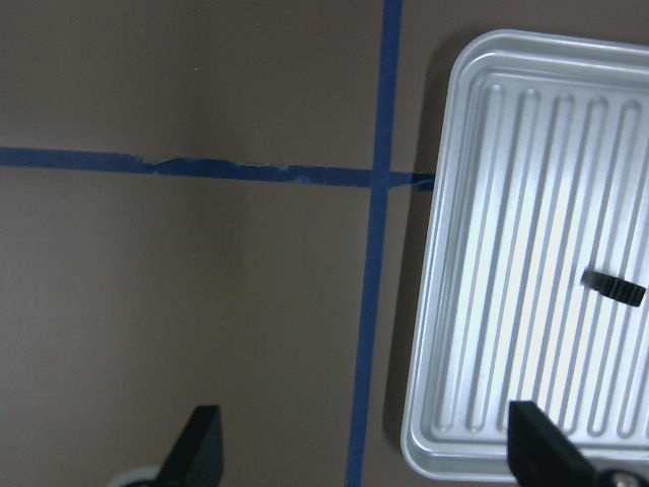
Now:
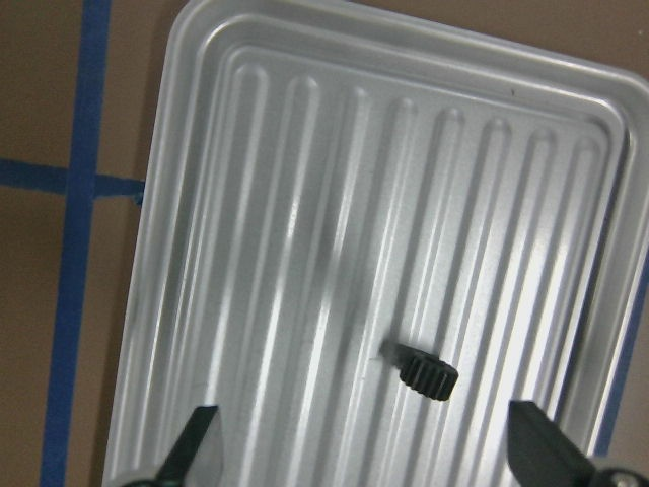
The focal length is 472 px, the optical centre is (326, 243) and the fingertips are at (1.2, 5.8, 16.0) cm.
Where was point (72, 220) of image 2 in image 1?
[375, 205]
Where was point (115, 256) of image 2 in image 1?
[402, 227]
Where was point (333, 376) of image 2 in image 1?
[550, 296]
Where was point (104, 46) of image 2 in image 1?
[394, 83]
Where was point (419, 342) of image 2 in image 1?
[609, 270]
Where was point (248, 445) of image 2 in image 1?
[494, 348]
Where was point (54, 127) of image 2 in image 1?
[362, 142]
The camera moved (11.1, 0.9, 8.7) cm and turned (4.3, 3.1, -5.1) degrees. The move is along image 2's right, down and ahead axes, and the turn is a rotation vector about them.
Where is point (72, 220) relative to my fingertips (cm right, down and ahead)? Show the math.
Same point in image 1: (375, 205)
Lens distortion: small
Corrected for the turn = (375, 205) rotated by (-4.3, -3.1, 5.1) degrees = (351, 244)
Disparity in x = 351 - 72 = 279 px
Pixels from centre = 351 - 326 = 25 px
Depth = (focal length * move right - pixels from centre * move ahead) / disparity = (472 * 11.1 - 25 * 8.7) / 279 = (5239.2 - 217.5) / 279 = 5021.7 / 279 = 18.0 cm
Right of the camera = (x - centre x) * depth / focal length = (72 - 326) * 18.0 / 472 = -9.7 cm
Down from the camera = (y - centre y) * depth / focal length = (220 - 243) * 18.0 / 472 = -0.9 cm
Offset = (right, down, depth) - fingertips = (-9.7, -0.9, 18.0) - (1.2, 5.8, 16.0) = (-10.9, -6.7, 2.0) cm
Is that point where the fingertips would close? no
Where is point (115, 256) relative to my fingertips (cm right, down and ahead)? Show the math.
Same point in image 1: (402, 227)
Lens distortion: small
Corrected for the turn = (402, 227) rotated by (-4.3, -3.1, 5.1) degrees = (376, 268)
Disparity in x = 376 - 115 = 261 px
Pixels from centre = 376 - 326 = 50 px
Depth = (focal length * move right - pixels from centre * move ahead) / disparity = (472 * 11.1 - 50 * 8.7) / 261 = (5239.2 - 435) / 261 = 4804.2 / 261 = 18.4 cm
Right of the camera = (x - centre x) * depth / focal length = (115 - 326) * 18.4 / 472 = -8.2 cm
Down from the camera = (y - centre y) * depth / focal length = (256 - 243) * 18.4 / 472 = 0.5 cm
Offset = (right, down, depth) - fingertips = (-8.2, 0.5, 18.4) - (1.2, 5.8, 16.0) = (-9.4, -5.3, 2.4) cm
Is that point where the fingertips would close? no
